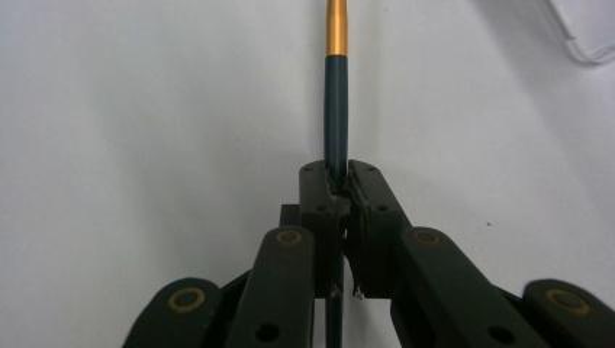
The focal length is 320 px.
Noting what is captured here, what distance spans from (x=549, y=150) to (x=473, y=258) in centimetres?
4.9

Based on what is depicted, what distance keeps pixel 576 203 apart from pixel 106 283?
18.7cm

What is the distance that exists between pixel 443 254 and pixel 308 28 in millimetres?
101

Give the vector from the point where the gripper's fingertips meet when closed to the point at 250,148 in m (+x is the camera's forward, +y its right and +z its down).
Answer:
(0.015, -0.032, -0.017)

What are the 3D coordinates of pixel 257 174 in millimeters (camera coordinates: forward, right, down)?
(127, -20, 0)

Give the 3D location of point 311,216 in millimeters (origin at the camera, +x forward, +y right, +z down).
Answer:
(73, 1, 10)

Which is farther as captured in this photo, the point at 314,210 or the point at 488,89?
the point at 488,89

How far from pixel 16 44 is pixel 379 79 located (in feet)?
0.52

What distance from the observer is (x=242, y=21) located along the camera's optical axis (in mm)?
129

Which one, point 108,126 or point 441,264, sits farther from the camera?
point 108,126

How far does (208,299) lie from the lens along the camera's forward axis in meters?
0.06

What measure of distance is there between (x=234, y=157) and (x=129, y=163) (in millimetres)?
46

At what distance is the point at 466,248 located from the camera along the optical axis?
11.7cm

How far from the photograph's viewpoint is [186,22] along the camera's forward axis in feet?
0.43

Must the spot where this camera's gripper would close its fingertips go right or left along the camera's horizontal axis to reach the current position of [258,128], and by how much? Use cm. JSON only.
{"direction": "left", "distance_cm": 2.8}

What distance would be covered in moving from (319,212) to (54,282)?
13.3 centimetres

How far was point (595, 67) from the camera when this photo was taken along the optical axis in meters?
0.12

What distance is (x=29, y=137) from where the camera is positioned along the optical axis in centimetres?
13.8

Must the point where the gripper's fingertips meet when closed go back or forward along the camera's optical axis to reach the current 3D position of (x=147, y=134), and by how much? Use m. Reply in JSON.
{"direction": "forward", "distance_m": 0.020}

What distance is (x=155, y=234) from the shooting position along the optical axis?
0.427 feet

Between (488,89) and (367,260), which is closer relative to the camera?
(367,260)

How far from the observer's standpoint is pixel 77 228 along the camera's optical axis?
134 millimetres

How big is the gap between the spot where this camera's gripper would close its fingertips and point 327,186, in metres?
0.03

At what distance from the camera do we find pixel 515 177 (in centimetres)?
11.6

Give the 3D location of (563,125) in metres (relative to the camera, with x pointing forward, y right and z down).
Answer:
(0.115, 0.094, -0.018)
